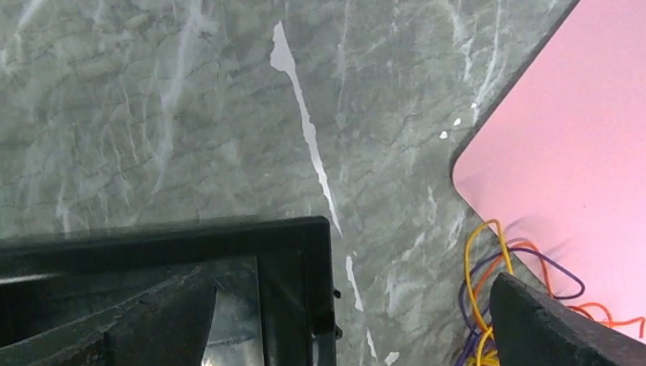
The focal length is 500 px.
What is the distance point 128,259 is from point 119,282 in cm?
8.1

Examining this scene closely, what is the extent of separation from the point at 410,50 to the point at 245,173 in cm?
10.2

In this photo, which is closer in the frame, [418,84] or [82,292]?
[82,292]

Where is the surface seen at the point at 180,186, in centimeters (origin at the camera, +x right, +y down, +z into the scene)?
(-6.1, 0.2, 22.1)

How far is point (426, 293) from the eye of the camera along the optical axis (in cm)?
26.3

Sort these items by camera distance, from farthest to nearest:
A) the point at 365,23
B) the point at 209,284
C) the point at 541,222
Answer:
the point at 541,222 → the point at 365,23 → the point at 209,284

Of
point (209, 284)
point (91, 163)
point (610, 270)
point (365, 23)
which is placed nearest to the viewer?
point (209, 284)

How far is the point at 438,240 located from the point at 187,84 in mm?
146

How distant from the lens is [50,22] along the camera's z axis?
20.3 cm

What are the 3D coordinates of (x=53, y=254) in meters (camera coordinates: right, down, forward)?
(-0.071, 0.019, 0.137)

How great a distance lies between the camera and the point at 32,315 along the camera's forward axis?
0.674 ft

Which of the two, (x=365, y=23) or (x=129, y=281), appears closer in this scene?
(x=129, y=281)

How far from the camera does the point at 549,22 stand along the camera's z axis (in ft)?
0.90

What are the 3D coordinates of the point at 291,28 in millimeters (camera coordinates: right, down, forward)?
(-14, -69, 231)

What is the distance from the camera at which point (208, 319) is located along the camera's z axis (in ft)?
0.48

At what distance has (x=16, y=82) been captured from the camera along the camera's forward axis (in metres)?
0.20

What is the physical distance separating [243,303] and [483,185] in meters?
0.14

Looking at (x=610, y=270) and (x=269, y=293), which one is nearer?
(x=269, y=293)

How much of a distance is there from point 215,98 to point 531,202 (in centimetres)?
18.1

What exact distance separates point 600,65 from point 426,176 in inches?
5.18

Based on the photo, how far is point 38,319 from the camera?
8.12 inches

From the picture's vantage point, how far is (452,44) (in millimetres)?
257

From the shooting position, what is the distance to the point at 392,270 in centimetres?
25.6
